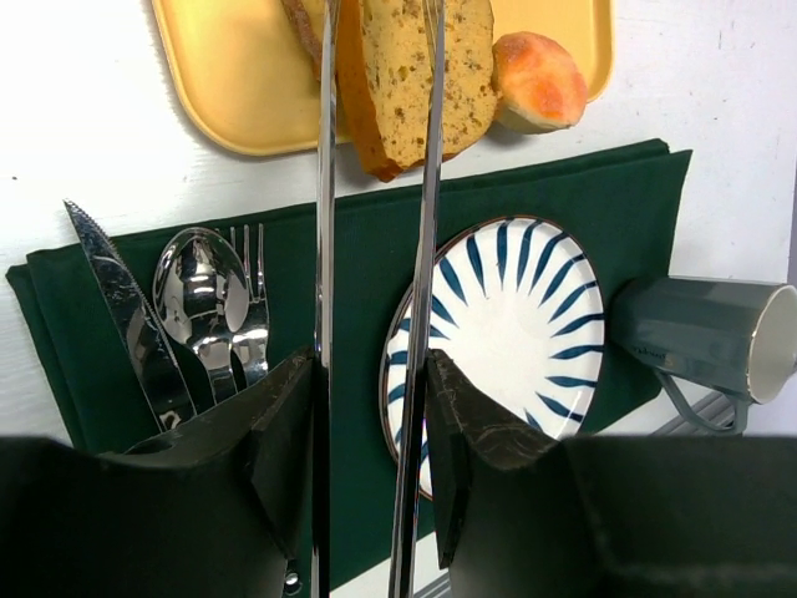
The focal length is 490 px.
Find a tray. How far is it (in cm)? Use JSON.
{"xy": [242, 71], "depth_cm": 22.8}
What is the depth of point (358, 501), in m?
0.300
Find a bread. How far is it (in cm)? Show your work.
Position in the image: (538, 80)
Edge pixels: (540, 35), (540, 132)
Apparent span = 132 − 35 = 97 px
True span ≈ 5.5 cm
Distance = focal length × true span ÷ apparent span = 490 × 5.5 ÷ 97 = 27.8 cm
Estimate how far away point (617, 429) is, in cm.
45.3
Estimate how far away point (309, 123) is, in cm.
24.9
